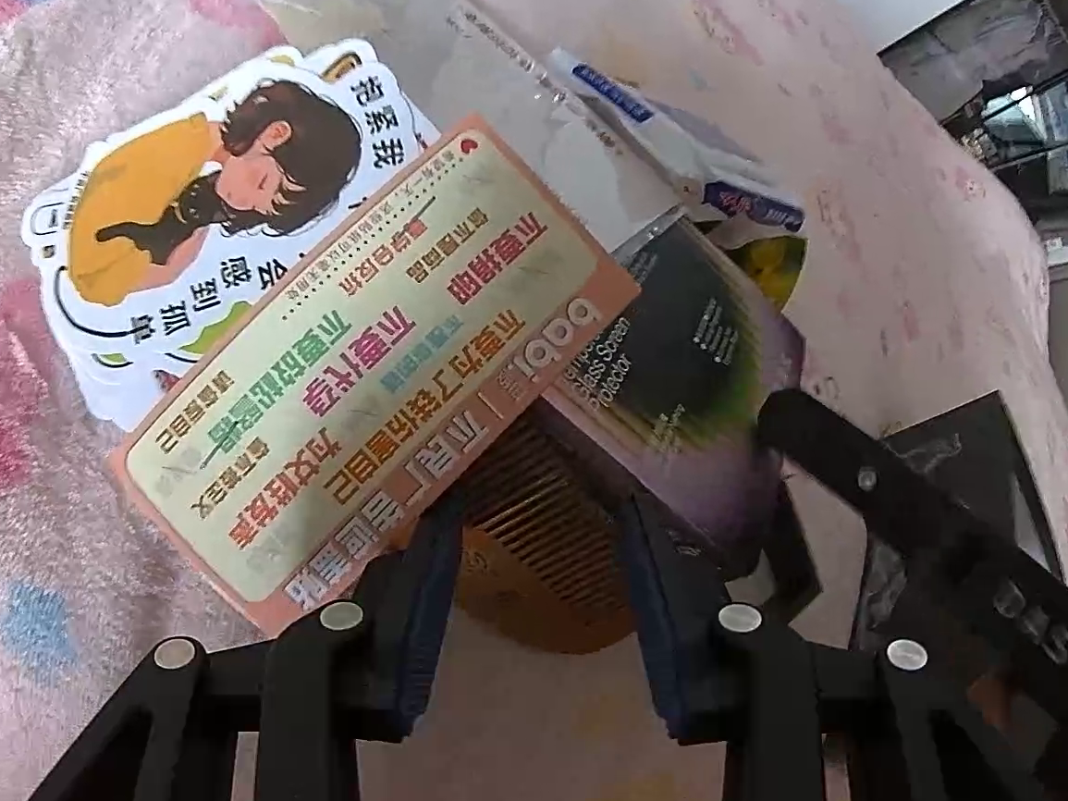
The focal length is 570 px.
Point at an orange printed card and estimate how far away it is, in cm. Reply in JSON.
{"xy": [358, 427], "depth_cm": 10.2}
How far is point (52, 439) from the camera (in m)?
0.085
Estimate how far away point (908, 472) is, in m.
0.106
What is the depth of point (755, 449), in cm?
15.3
